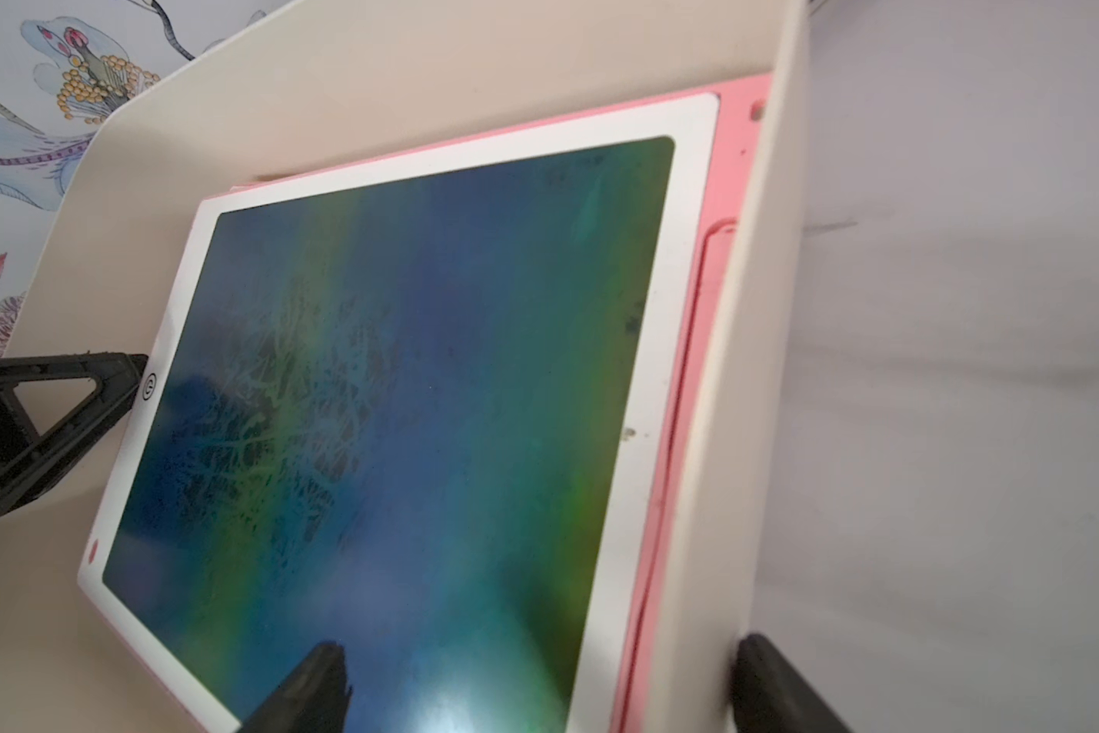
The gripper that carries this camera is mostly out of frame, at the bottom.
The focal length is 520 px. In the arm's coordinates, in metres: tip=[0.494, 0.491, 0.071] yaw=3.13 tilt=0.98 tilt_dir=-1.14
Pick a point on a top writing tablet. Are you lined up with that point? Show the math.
Top writing tablet: pixel (405, 384)
Going straight down, the gripper lands at: (581, 673)
Error right in the image ≈ -0.050 m
Error up in the image ≈ 0.069 m
Image right, in the arm's axes = (cos(yaw), sin(yaw)) = (cos(3.13), sin(3.13)) = (-1.000, 0.012)
Image up, in the arm's axes = (-sin(yaw), cos(yaw)) = (-0.012, -1.000)
Move = error right × image right + error up × image up = -0.050 × (-1.000, 0.012) + 0.069 × (-0.012, -1.000) = (0.049, -0.070) m
New position = tip + move = (0.494, 0.491) + (0.049, -0.070) = (0.543, 0.421) m
Distance to move = √(0.049² + (-0.070)²) = 0.085 m
Lined up (within 0.02 m)? 0.085 ≥ 0.02, so no
